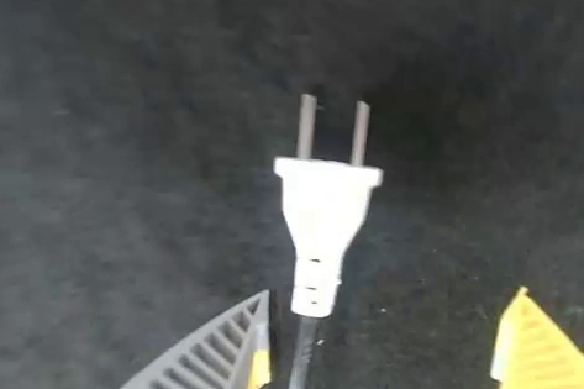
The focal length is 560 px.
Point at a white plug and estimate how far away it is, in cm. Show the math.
Location: (324, 193)
Opposite edges: (282, 190), (363, 220)
Apparent span = √((363 − 282)² + (220 − 190)²) = 86 px
Actual span ≈ 2.0 cm
Depth = focal length × actual span ÷ apparent span = 560 × 2.0 ÷ 86 = 13.0 cm
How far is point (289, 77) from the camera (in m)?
0.137
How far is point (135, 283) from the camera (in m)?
0.162
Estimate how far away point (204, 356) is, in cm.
10.6
